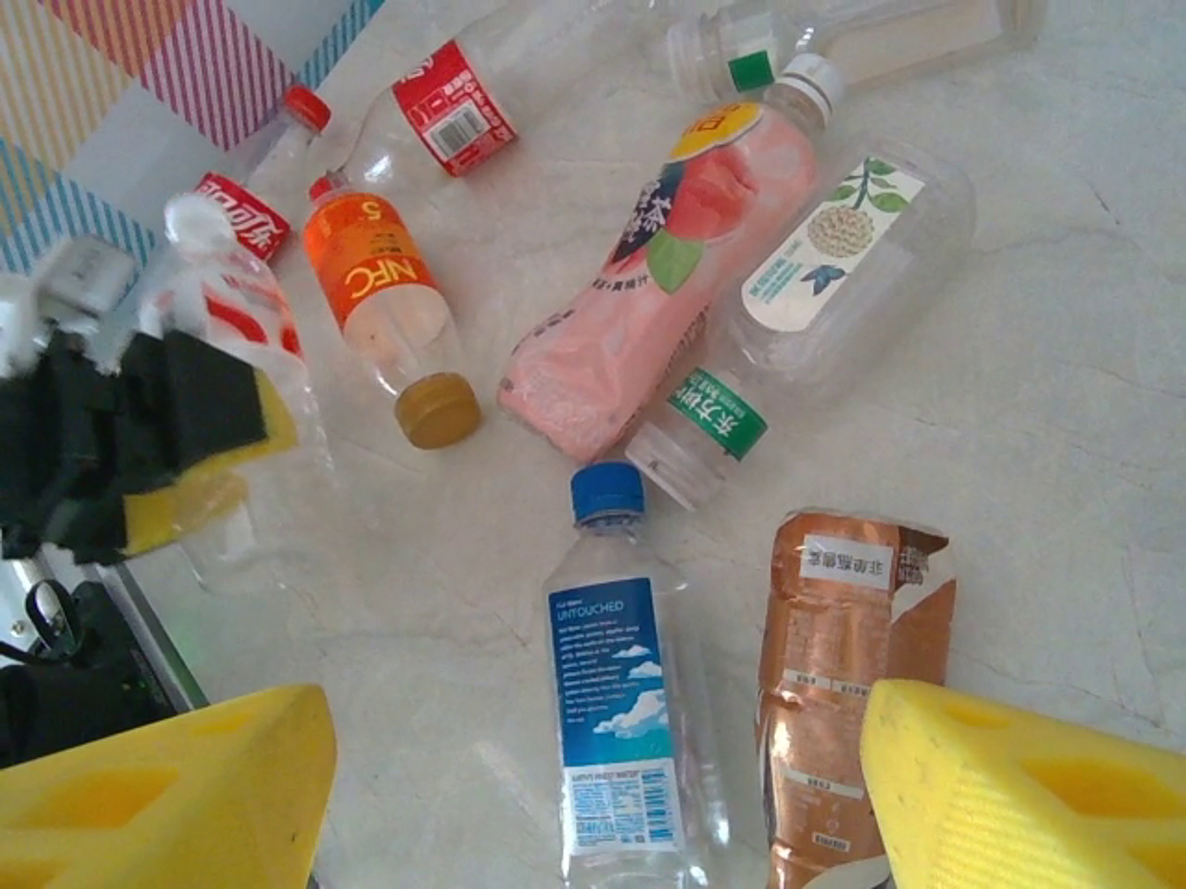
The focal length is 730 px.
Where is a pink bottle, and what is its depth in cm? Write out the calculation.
Position in the image: (738, 175)
Opposite edges: (537, 431), (828, 61)
Size in the image = √((828 - 537)² + (431 - 61)²) = 471 px
Physical size ≈ 20.6 cm
Depth = focal length · physical size / size in the image = 730 · 20.6 / 471 = 31.9 cm
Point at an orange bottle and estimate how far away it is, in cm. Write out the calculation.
Position in the image: (390, 306)
Opposite edges: (343, 334), (436, 285)
Size in the image = √((436 - 343)² + (334 - 285)²) = 105 px
Physical size ≈ 5.6 cm
Depth = focal length · physical size / size in the image = 730 · 5.6 / 105 = 38.9 cm
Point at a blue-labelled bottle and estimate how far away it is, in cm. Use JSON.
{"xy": [643, 823], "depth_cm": 23.8}
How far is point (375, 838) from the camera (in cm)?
33.5
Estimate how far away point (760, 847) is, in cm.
26.8
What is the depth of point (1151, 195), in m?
0.287
